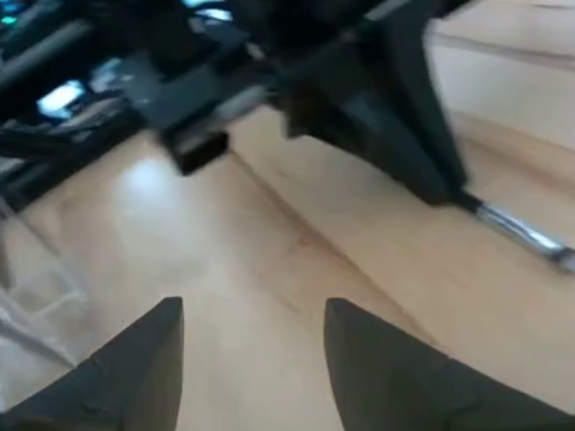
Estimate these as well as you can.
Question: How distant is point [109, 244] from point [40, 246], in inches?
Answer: About 3 inches

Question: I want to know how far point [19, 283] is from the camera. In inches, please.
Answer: About 12 inches

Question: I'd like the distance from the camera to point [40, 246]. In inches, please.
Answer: About 13 inches

